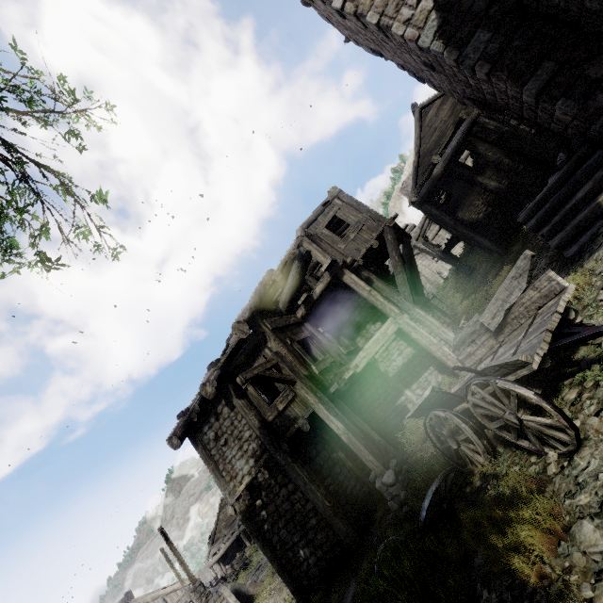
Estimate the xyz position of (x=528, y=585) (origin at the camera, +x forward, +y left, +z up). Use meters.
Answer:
(2.76, -2.07, -2.60)

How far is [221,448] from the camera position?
997cm

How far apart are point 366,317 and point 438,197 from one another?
750 inches

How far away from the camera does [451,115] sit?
57.0 ft

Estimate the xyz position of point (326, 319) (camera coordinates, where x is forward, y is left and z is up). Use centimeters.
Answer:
(1296, -107, -79)

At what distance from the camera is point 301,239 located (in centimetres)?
1112

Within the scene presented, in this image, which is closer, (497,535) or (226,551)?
(497,535)

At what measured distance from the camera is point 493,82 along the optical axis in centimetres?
758

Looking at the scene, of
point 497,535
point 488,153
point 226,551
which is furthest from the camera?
point 226,551

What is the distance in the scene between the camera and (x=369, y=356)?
1006 cm

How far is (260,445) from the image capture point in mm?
9164

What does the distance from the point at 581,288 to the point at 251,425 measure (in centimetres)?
857

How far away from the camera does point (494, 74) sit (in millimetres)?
7078

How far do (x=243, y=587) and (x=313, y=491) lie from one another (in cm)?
1391

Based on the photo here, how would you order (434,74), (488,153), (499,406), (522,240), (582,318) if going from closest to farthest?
(499,406)
(582,318)
(434,74)
(522,240)
(488,153)

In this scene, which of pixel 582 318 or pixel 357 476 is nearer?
pixel 582 318

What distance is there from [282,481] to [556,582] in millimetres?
7344

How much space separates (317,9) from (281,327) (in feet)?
36.1

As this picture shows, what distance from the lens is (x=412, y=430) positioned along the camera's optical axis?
977cm

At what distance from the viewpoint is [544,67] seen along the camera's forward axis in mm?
6492

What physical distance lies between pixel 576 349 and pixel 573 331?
1.22m

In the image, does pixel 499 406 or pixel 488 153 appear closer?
pixel 499 406

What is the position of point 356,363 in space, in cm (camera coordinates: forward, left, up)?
(951, -174, -195)
